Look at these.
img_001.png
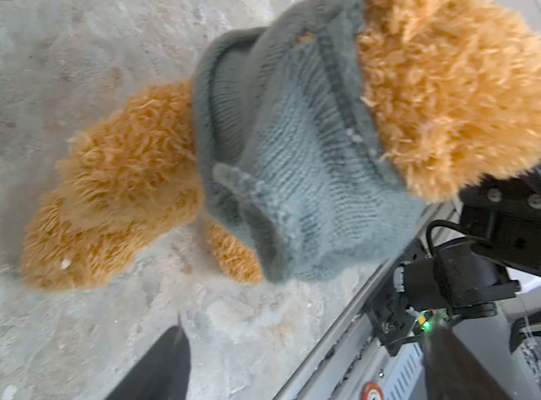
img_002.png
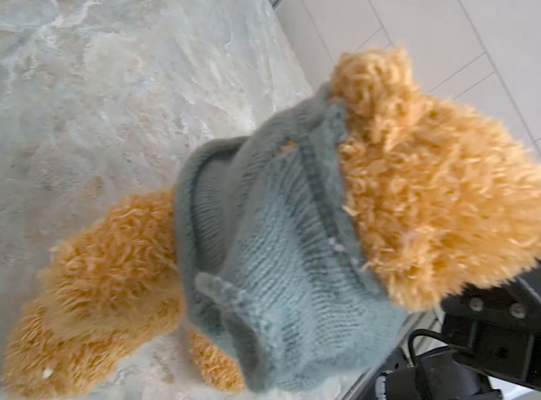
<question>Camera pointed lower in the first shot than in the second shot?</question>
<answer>Yes.</answer>
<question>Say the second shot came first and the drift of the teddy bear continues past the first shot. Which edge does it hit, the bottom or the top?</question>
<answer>The top.</answer>
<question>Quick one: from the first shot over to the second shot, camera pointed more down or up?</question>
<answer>Up.</answer>
